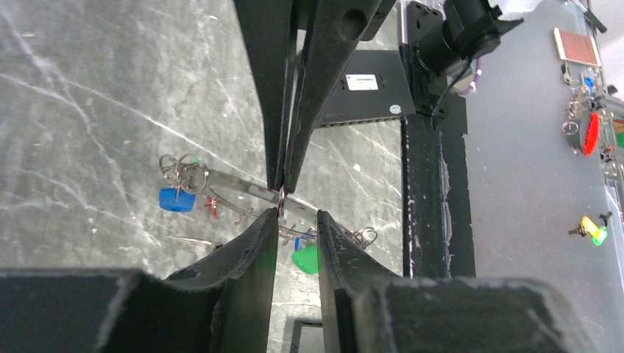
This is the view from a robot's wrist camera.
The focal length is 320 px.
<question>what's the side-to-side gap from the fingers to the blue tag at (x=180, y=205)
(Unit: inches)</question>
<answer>5.2 in left.</answer>
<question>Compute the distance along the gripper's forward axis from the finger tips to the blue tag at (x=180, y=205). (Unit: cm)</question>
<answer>10.7 cm.</answer>
